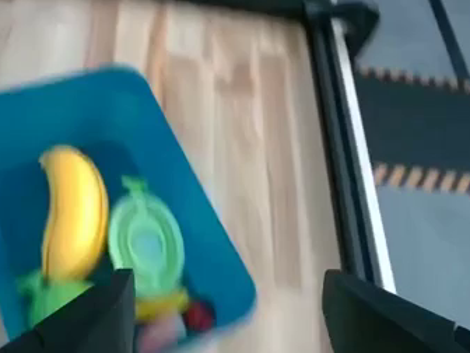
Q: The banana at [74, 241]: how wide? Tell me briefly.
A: Around 1.5 inches across.
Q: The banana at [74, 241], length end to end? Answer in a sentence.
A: It comes to about 3.5 inches.
